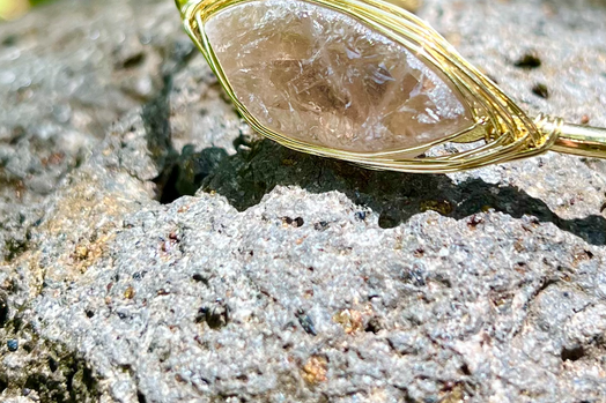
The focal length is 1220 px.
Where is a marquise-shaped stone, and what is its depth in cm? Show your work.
Location: (332, 79)
Endpoints: (205, 28), (464, 129)
Apparent size = √((464 - 205)² + (129 - 28)²) = 278 px
Physical size ≈ 2.9 cm
Distance from the camera = focal length × physical size / apparent size = 1220 × 2.9 / 278 = 12.7 cm
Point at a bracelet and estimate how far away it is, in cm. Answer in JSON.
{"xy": [397, 75], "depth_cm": 12.8}
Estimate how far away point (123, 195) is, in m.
0.132
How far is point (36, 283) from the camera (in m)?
0.125
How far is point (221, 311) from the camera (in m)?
0.118
